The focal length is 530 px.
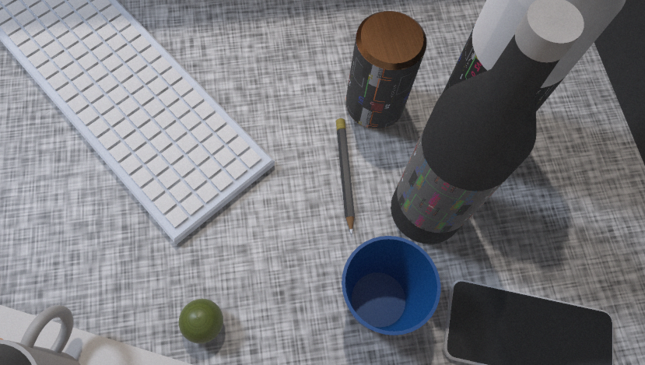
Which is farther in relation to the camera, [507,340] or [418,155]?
[507,340]

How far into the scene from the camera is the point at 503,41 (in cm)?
40.7

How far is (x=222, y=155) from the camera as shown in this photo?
55.4 cm

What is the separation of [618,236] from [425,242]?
20.5 cm

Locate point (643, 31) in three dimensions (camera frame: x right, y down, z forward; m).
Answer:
(0.340, -0.160, 0.566)

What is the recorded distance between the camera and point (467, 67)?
467mm

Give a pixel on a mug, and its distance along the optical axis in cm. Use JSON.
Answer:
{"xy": [36, 354], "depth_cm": 41.0}

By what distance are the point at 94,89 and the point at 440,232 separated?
15.47 inches

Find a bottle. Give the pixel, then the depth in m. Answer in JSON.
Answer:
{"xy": [482, 128], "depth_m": 0.350}

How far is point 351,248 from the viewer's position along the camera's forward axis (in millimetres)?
540

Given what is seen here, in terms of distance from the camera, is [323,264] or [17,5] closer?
[323,264]

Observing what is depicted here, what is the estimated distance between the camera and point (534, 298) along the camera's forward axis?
52.0 centimetres

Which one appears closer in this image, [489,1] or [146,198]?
[489,1]

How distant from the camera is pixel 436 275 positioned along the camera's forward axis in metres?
0.452

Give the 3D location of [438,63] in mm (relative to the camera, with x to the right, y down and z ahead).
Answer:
(136, -140, 629)

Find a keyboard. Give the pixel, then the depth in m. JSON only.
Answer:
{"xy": [133, 105], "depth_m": 0.571}

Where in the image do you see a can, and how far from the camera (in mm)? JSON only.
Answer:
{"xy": [383, 68], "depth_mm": 482}

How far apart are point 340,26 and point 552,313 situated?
15.46 inches

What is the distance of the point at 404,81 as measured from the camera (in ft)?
1.659

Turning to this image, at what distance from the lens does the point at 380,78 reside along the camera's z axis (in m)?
0.497

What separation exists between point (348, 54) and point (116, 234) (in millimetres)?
325
